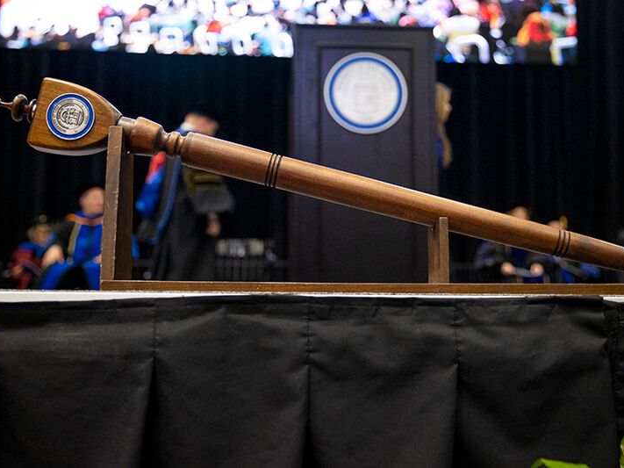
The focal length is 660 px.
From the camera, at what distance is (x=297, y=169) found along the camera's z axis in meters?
1.06

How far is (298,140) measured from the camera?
13.0 ft

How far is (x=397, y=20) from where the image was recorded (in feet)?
19.0

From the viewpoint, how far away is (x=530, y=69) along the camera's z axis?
747cm

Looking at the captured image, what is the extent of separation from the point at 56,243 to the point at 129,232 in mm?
3082

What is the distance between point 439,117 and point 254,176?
11.4 ft

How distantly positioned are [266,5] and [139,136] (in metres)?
5.16

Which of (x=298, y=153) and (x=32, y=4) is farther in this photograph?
(x=32, y=4)

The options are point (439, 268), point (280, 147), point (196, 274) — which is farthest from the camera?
point (280, 147)

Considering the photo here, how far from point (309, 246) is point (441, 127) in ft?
4.64

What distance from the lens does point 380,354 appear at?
2.80ft

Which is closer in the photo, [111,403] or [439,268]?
[111,403]

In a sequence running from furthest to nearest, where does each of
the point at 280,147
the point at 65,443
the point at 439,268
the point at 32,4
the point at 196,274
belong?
the point at 280,147 → the point at 32,4 → the point at 196,274 → the point at 439,268 → the point at 65,443

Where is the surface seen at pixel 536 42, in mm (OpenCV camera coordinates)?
(2065, -1758, 5992)

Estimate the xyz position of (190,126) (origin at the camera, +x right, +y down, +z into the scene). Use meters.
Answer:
(-0.71, -0.63, 3.83)

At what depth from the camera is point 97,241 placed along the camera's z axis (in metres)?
3.72

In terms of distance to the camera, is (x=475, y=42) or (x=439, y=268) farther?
(x=475, y=42)

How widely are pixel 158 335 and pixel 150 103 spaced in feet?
21.2

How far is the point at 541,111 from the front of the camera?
7.46 meters

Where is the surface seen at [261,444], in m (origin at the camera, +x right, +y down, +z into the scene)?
(-0.06, 0.26, 0.82)

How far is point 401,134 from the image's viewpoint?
383 cm

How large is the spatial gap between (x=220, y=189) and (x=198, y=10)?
2684 millimetres

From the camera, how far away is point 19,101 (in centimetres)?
105
